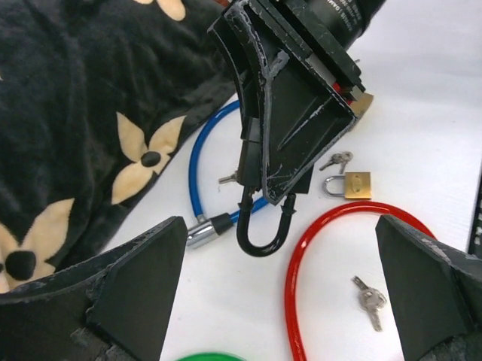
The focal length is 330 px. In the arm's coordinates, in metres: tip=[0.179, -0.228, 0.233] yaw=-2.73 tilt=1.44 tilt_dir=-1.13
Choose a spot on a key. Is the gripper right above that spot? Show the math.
Key: pixel (346, 156)
Where the gripper would land: (333, 310)
Error right in the image ≈ 0.034 m
Error up in the image ≈ 0.189 m
Image right, in the arm's axes = (cos(yaw), sin(yaw)) = (cos(-2.73), sin(-2.73)) = (-0.916, -0.400)
Image up, in the arm's axes = (-sin(yaw), cos(yaw)) = (0.400, -0.916)
Move = error right × image right + error up × image up = 0.034 × (-0.916, -0.400) + 0.189 × (0.400, -0.916) = (0.044, -0.187) m
New position = tip + move = (0.179, -0.228) + (0.044, -0.187) = (0.223, -0.415) m
Length of the move = √(0.044² + (-0.187)²) = 0.192 m
Lined up (within 0.02 m)? 0.192 ≥ 0.02, so no
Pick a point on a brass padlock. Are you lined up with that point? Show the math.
Brass padlock: pixel (358, 191)
Where the gripper would land: (333, 310)
Error right in the image ≈ 0.041 m
Error up in the image ≈ 0.132 m
Image right, in the arm's axes = (cos(yaw), sin(yaw)) = (cos(-2.73), sin(-2.73)) = (-0.916, -0.400)
Image up, in the arm's axes = (-sin(yaw), cos(yaw)) = (0.400, -0.916)
Move = error right × image right + error up × image up = 0.041 × (-0.916, -0.400) + 0.132 × (0.400, -0.916) = (0.015, -0.137) m
New position = tip + move = (0.179, -0.228) + (0.015, -0.137) = (0.194, -0.365) m
Length of the move = √(0.015² + (-0.137)²) = 0.138 m
Lined up (within 0.02 m)? 0.138 ≥ 0.02, so no
